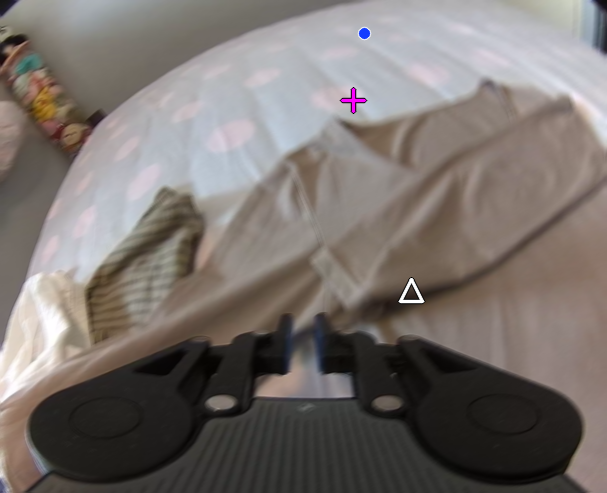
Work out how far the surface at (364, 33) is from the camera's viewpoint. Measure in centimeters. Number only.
46.1
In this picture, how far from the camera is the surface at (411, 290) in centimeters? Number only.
18.4
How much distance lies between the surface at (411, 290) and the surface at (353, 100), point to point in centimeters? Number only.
25.8
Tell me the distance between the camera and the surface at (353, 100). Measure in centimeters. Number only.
31.9
